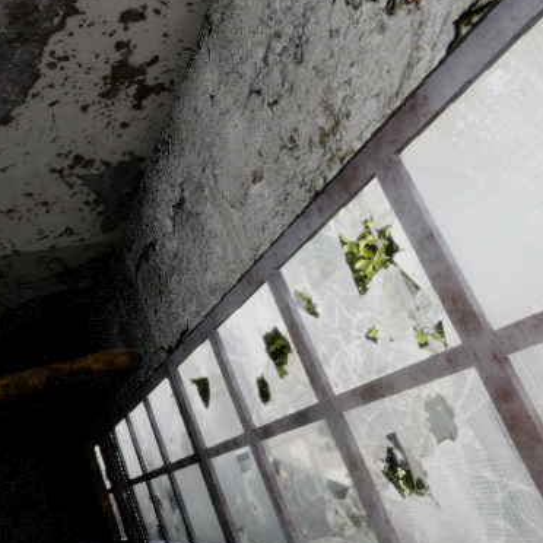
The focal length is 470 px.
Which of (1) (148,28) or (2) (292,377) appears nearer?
(1) (148,28)

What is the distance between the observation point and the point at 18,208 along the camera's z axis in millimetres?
4778

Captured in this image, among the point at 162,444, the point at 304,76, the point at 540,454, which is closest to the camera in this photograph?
the point at 540,454

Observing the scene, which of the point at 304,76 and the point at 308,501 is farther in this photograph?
the point at 308,501

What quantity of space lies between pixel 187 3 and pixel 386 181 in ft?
7.04

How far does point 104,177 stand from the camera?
497 centimetres

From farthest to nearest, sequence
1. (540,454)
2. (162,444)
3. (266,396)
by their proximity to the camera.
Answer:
(266,396) > (162,444) > (540,454)

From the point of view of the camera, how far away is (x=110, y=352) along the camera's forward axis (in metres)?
2.42

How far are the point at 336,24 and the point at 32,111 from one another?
8.27 ft

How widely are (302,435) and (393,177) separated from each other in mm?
15087

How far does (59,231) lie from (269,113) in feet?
11.0

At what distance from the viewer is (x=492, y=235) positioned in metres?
6.08

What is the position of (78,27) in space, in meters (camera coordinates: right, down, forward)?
(-1.39, -1.70, 3.41)

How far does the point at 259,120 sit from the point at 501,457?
27.0 feet

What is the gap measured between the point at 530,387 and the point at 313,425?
49.8 ft

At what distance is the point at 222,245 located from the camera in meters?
4.13

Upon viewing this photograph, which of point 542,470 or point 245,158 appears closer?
point 542,470

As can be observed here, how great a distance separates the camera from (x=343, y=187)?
9.80 ft

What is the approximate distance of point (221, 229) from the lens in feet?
13.5

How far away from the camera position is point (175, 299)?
511 cm

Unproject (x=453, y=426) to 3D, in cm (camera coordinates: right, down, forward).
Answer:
(755, 666, 2001)

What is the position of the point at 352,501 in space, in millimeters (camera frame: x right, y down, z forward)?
(2820, 8179, 16050)

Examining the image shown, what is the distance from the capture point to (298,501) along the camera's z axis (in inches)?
593
